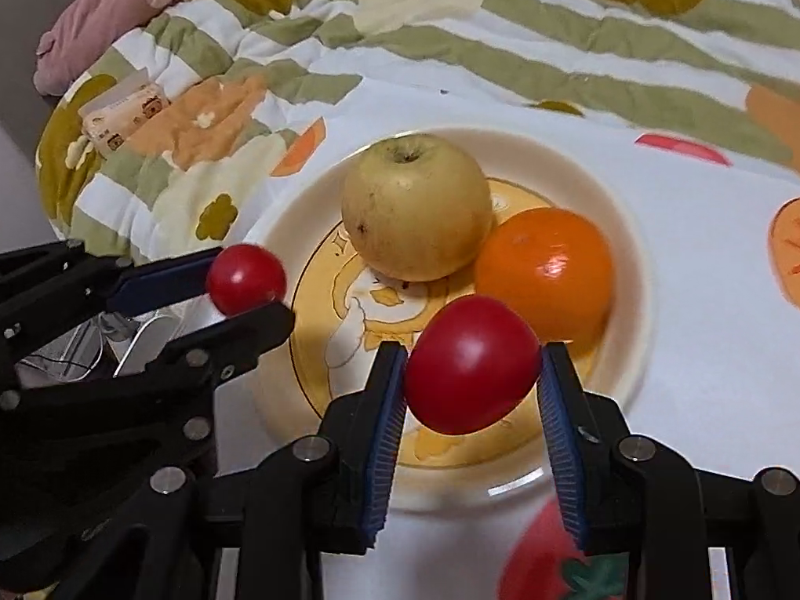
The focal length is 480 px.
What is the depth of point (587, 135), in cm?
30.6
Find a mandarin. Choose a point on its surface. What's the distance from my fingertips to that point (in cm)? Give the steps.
Where the fingertips would meet: at (472, 367), depth ≈ 12.9 cm
Mandarin: at (543, 262), depth ≈ 18.7 cm
Forward = object depth − fingertip depth = 18.7 − 12.9 = 5.8 cm
Right of the fingertips ≈ 2.8 cm
Down from the fingertips ≈ -2.6 cm
Distance = √(forward² + right² + down²) = √(5.8² + 2.8² + (-2.6)²) = 6.9 cm
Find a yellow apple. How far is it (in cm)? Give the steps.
Position in the image: (416, 202)
Edges: (345, 225), (488, 189)
Span in pixels = √((488 − 345)² + (225 − 189)²) = 147 px
Real span ≈ 6.9 cm
Depth = focal length × real span / span in pixels = 480 × 6.9 / 147 = 22.5 cm
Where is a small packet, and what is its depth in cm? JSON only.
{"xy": [120, 110], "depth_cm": 62.5}
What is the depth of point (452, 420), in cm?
10.7
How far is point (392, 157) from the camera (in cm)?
21.9
